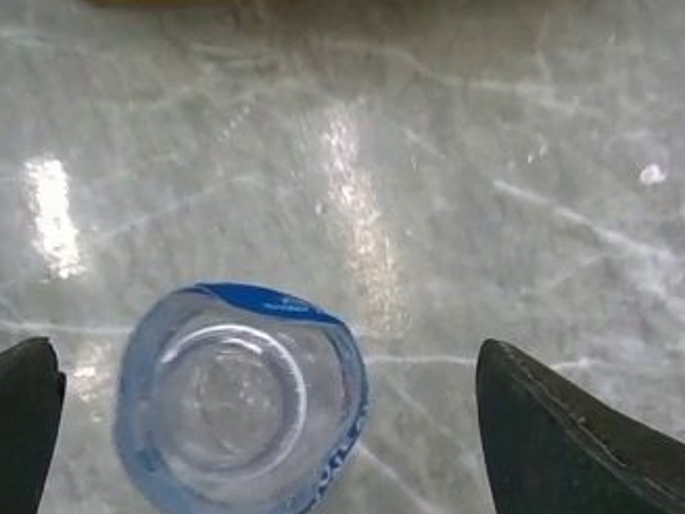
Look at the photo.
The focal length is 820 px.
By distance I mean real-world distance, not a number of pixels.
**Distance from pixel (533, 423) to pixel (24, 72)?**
approximately 33.1cm

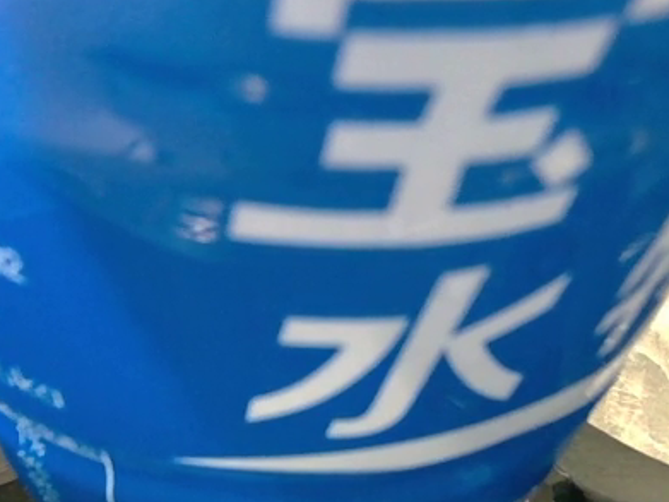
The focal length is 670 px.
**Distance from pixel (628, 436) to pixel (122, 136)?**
approximately 24.6cm

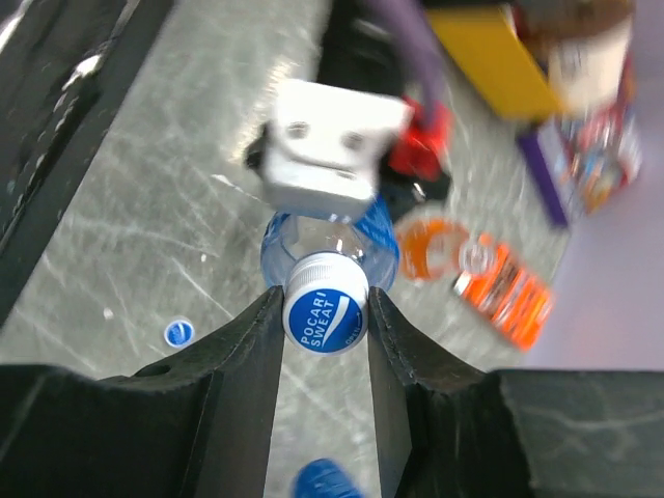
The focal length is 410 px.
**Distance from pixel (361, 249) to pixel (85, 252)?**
approximately 33.0cm

